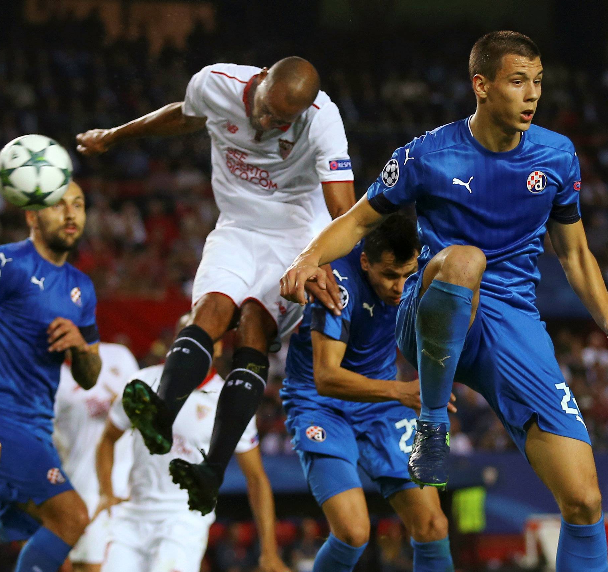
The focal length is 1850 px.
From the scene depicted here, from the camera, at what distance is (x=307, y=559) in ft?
59.8

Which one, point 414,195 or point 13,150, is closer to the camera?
point 414,195

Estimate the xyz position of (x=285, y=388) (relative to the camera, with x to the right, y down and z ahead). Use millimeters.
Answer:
(-104, 585, 10587)

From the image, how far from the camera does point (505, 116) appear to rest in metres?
7.50

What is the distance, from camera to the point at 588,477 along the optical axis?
706cm

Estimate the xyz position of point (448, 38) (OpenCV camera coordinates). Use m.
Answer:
(2.92, -5.00, 37.46)

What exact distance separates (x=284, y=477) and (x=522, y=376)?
34.0 feet

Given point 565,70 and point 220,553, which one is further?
point 565,70

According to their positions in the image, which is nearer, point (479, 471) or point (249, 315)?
point (249, 315)

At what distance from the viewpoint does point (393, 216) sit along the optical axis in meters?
9.80

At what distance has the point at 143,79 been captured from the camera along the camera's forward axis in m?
17.6

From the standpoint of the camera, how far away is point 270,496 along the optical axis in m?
11.4

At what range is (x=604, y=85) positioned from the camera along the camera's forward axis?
36148 mm

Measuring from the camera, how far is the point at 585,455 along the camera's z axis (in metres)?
7.14

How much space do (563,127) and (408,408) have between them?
22586 mm

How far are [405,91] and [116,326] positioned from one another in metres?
11.7

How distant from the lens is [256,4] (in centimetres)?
1590

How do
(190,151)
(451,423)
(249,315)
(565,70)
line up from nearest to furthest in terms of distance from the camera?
(249,315), (190,151), (451,423), (565,70)

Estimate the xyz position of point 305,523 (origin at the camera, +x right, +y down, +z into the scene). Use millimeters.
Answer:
(14, 2428, 18908)

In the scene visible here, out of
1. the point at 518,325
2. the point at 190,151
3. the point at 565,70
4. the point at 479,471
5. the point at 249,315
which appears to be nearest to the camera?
the point at 518,325

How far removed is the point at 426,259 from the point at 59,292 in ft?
12.5

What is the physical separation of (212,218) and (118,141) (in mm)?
16159

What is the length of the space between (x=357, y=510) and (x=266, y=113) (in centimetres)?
206
